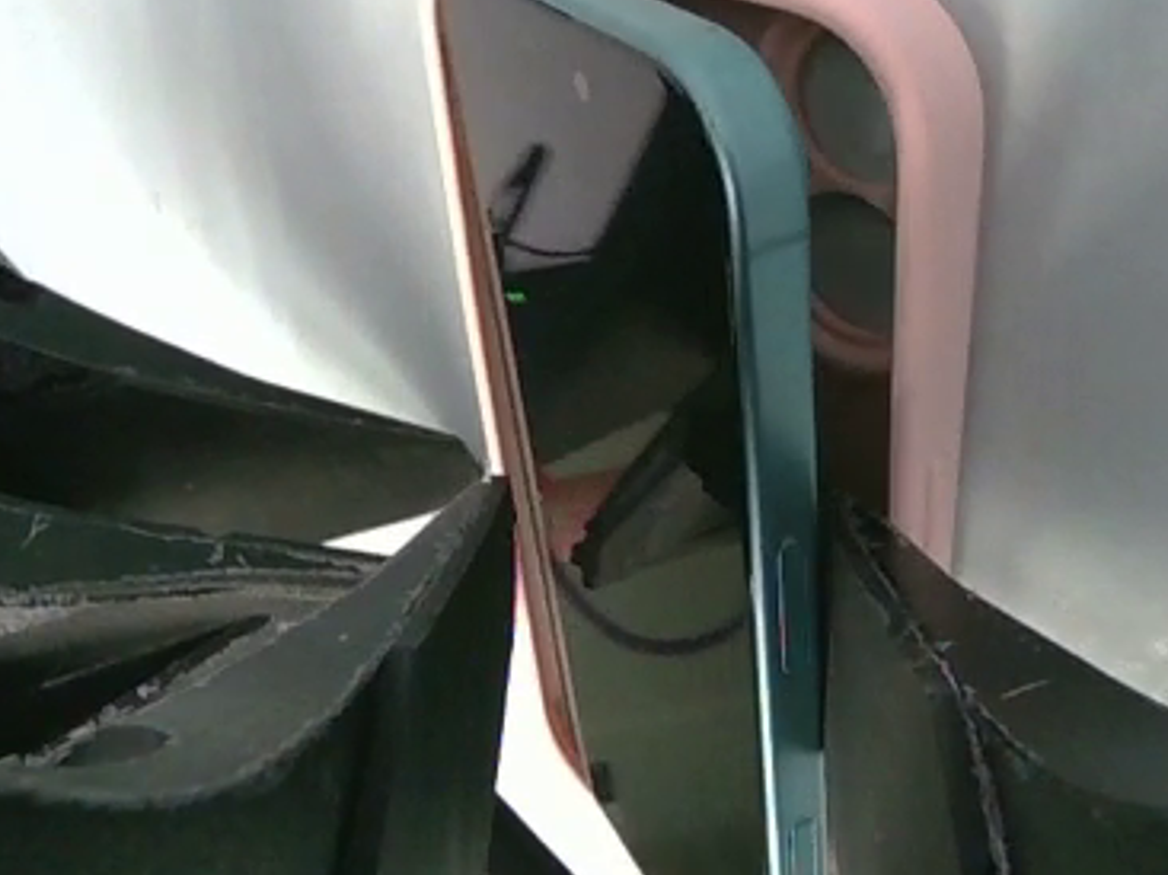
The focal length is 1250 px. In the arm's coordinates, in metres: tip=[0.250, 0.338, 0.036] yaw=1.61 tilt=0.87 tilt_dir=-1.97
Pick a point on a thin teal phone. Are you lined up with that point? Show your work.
Thin teal phone: pixel (627, 135)
Going straight down, the gripper lands at: (661, 506)
Error right in the picture ≈ -0.003 m
Error up in the picture ≈ 0.046 m
Picture right, in the arm's axes = (cos(yaw), sin(yaw)) = (cos(1.61), sin(1.61)) = (-0.039, 0.999)
Picture up, in the arm's axes = (-sin(yaw), cos(yaw)) = (-0.999, -0.039)
Move = error right × picture right + error up × picture up = -0.003 × (-0.039, 0.999) + 0.046 × (-0.999, -0.039) = (-0.046, -0.005) m
Target = tip + move = (0.250, 0.338) + (-0.046, -0.005) = (0.204, 0.333) m
Distance to move = √((-0.046)² + (-0.005)²) = 0.046 m
Lined up (within 0.02 m)? 0.046 ≥ 0.02, so no
